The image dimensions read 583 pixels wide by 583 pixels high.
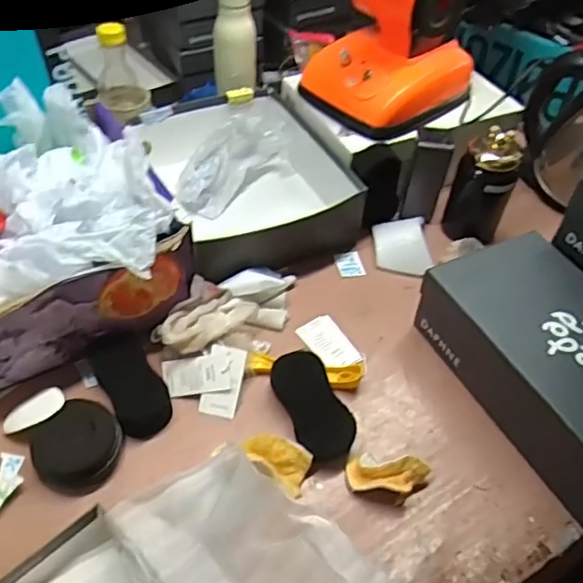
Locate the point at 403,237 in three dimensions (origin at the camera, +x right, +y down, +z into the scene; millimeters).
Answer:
(149, -72, 800)

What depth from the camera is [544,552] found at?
0.569 metres

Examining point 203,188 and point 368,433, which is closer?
point 368,433

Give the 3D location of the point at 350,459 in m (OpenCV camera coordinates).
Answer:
(0.063, 0.180, 0.622)

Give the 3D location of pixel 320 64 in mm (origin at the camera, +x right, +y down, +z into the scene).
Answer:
(40, -327, 865)

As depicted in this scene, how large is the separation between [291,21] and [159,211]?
60.9 cm

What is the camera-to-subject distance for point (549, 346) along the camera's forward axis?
2.019 ft

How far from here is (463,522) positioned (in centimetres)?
58.5

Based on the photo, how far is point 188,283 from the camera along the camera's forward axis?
0.692 meters

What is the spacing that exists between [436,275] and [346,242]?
0.622 ft

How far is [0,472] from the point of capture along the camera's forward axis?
22.93 inches

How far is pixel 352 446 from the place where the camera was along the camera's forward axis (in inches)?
25.19

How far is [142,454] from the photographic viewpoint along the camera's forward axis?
2.019 ft

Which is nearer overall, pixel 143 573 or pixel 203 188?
pixel 143 573

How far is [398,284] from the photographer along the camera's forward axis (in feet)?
2.619

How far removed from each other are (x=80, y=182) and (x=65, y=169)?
3.9 centimetres

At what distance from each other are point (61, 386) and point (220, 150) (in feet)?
1.369

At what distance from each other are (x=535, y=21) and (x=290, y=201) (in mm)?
478

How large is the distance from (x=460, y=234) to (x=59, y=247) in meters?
0.535

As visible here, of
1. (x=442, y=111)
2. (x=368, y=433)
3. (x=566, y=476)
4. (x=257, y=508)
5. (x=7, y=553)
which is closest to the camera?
(x=257, y=508)

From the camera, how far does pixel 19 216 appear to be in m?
0.651

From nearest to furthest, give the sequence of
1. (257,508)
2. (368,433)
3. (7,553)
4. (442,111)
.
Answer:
(257,508), (7,553), (368,433), (442,111)

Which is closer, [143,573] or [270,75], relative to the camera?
[143,573]
